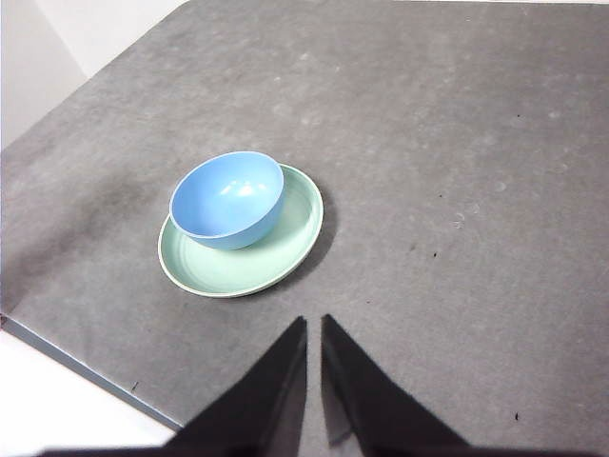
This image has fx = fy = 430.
[request] Pixel (564, 134) to pixel (553, 307), how far, in centimetres? Leave out the unit.
[reply] 23.4
[request] Which is the more faraway one, pixel (115, 367) or pixel (296, 167)?
[reply] pixel (296, 167)
[request] Measure the straight-line distance from pixel (296, 167) to pixel (492, 312). (in centimetres) Leave out the unit.
[reply] 30.5
[request] How far do you reckon pixel (168, 311) is from pixel (23, 327), in centimetres? Leave out the unit.
[reply] 18.5
[request] What's the depth to pixel (492, 312), in centimetres? Leave out the unit.
[reply] 39.5
[request] Which is the far one, pixel (23, 327) or pixel (553, 307)?
[reply] pixel (23, 327)
